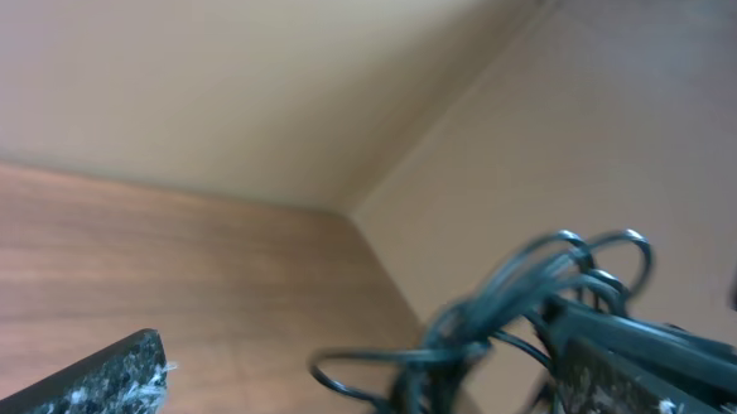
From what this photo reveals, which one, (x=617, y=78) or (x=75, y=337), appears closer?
(x=75, y=337)

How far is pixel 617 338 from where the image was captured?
0.470ft

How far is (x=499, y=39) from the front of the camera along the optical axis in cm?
85.6

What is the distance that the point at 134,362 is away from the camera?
83mm

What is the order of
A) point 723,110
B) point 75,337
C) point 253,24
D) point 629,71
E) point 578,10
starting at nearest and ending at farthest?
point 75,337 < point 253,24 < point 723,110 < point 629,71 < point 578,10

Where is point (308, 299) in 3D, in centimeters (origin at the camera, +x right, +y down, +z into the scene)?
(-10.4, 16.1, 71.0)

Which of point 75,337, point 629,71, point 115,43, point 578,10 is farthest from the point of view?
point 578,10

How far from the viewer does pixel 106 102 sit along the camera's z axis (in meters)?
0.530

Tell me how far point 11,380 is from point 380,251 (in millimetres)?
734

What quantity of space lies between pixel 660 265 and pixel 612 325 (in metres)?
0.645

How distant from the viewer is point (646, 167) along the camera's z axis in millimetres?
689

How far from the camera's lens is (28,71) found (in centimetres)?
45.8

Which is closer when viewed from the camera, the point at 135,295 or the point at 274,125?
the point at 135,295

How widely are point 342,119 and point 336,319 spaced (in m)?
0.373

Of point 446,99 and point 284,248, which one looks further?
point 446,99

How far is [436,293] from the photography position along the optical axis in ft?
2.942

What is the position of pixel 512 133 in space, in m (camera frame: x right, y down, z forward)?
(0.296, -0.151, 0.840)

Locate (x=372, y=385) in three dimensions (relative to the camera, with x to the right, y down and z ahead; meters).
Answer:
(0.007, 0.288, 0.656)

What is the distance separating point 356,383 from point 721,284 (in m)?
0.572

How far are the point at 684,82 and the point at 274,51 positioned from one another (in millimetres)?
665

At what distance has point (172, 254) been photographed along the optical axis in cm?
58.2

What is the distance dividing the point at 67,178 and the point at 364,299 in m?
0.536

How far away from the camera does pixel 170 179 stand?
0.675 m
